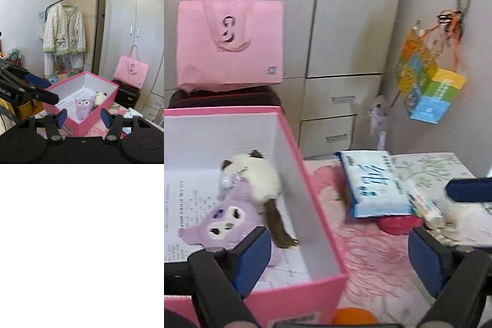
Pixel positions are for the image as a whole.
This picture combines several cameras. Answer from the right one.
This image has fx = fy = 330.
Operator: Which would the camera see as farther away: the pink box at (332, 264) or the pink tote at (230, 48)?
A: the pink box
B: the pink tote
Robot: B: the pink tote
Operator: How far do you reckon the pink box at (332, 264) is from the pink tote at (230, 48)?
A: 780 mm
B: 182 mm
C: 1615 mm
D: 377 mm
Robot: A: 780 mm
Operator: please estimate depth for the point at (299, 59)
A: 1147 mm
B: 2415 mm
Robot: A: 1147 mm
Operator: Along the viewing direction, how far away is the purple plush at (230, 226)?
A: 787 mm
B: 367 mm
C: 3617 mm
D: 1687 mm
Robot: B: 367 mm
Operator: Identify whichever of the point at (350, 55) and the blue tissue pack at (372, 184) lies farther from the camera.
A: the point at (350, 55)
B: the blue tissue pack at (372, 184)
Robot: A: the point at (350, 55)
Operator: How far away does the white cat plush at (260, 174) sit from the point where this was shot?
A: 779 mm
B: 222 mm
C: 416 mm
Robot: C: 416 mm
